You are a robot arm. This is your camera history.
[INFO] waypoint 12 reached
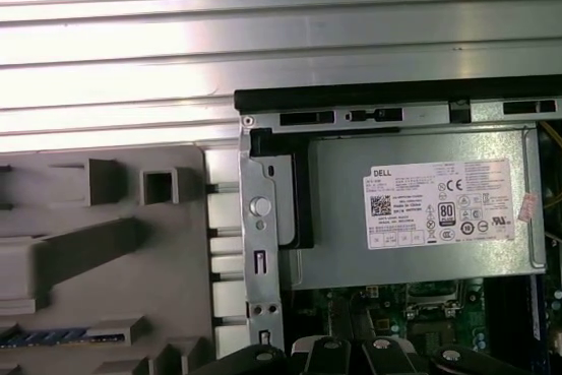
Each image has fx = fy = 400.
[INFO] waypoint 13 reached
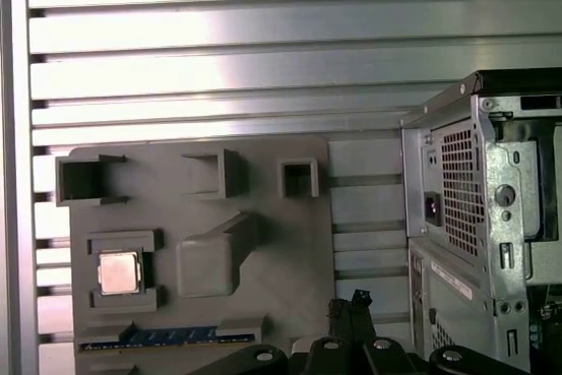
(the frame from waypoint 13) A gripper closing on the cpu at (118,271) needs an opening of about three centimetres.
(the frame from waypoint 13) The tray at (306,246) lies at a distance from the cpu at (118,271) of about fifteen centimetres.
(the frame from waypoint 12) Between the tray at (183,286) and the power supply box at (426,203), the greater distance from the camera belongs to the tray.
